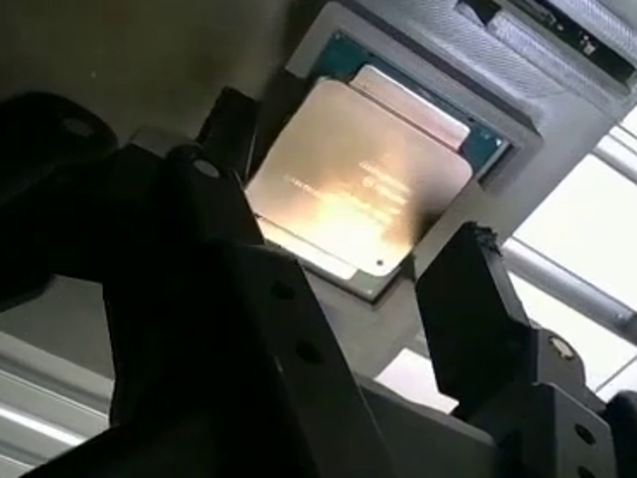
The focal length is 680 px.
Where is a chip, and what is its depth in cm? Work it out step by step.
Position in the image: (375, 158)
Edge pixels: (278, 137), (421, 235)
Size in pixels = √((421 - 278)² + (235 - 137)²) = 173 px
Actual size ≈ 4.1 cm
Distance = focal length × actual size / size in pixels = 680 × 4.1 / 173 = 16.1 cm
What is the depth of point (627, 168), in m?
0.17
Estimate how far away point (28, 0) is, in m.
0.15
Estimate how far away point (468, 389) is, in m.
0.12
